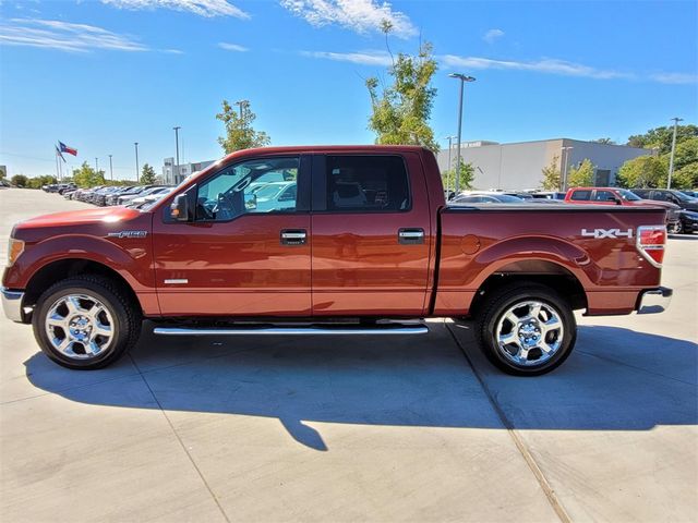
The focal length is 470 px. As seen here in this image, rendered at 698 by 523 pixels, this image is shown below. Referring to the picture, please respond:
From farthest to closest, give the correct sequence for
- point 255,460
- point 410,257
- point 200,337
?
point 200,337 > point 410,257 > point 255,460

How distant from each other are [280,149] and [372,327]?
179 centimetres

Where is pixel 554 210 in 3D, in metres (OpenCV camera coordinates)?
(1.77, -0.44, 4.06)

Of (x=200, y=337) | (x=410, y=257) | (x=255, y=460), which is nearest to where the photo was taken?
(x=255, y=460)

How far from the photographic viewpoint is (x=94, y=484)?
106 inches

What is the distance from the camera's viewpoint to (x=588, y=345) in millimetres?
5180

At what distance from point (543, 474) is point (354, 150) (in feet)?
9.50

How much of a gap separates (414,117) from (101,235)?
16.4 metres

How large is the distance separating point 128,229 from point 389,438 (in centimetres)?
277

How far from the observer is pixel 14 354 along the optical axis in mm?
4688

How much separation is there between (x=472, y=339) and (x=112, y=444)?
3.74 metres

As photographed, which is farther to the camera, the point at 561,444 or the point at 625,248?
the point at 625,248

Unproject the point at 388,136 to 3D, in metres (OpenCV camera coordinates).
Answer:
(1.60, -5.02, 18.98)

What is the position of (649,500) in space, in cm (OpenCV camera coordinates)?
(166, 132, 261)

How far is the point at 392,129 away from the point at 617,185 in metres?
60.4

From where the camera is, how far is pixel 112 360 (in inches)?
167

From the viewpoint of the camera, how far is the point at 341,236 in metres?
4.03

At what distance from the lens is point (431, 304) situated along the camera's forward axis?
4.24m

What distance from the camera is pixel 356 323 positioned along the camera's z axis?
431 centimetres

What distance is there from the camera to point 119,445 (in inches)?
122

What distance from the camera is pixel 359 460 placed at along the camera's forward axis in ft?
9.68

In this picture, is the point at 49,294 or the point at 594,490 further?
the point at 49,294

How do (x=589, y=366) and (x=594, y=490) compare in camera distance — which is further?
(x=589, y=366)
